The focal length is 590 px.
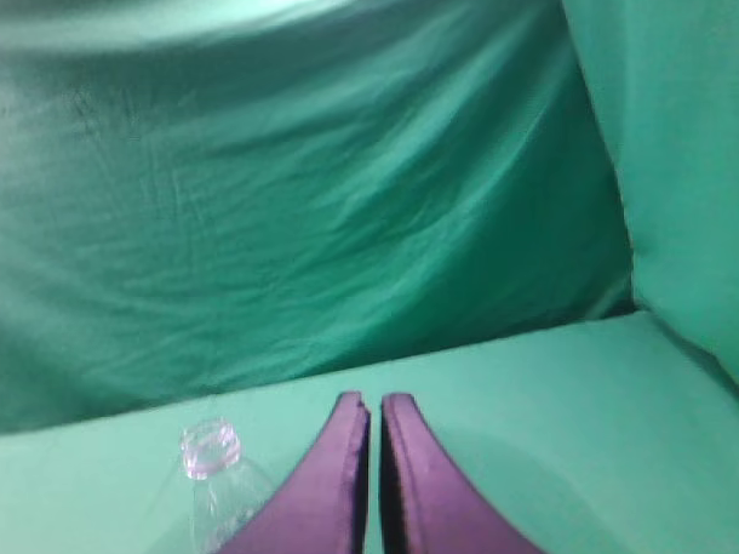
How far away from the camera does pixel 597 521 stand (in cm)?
40.4

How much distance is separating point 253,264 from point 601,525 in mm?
487

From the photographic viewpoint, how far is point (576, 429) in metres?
0.492

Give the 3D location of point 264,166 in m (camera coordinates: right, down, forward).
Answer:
(-0.121, -0.128, 0.686)

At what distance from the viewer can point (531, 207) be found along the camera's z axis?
679 millimetres

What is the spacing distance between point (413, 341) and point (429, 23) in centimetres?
36.8

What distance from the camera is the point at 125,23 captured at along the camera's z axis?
63.8 cm

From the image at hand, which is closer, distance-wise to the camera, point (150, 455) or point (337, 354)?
point (150, 455)

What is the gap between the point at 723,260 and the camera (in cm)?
44.5

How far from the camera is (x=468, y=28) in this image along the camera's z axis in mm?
606

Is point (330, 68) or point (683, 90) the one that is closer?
point (683, 90)

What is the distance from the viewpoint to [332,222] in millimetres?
708

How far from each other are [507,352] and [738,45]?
1.182ft

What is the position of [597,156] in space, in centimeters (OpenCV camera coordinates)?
(25.2, -13.3, 65.4)

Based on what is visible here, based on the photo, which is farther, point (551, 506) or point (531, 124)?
point (531, 124)

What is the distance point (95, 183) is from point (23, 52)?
15.8 centimetres

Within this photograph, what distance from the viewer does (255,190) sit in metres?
0.699

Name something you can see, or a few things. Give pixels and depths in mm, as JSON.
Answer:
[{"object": "green side wall", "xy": [687, 156], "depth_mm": 456}]
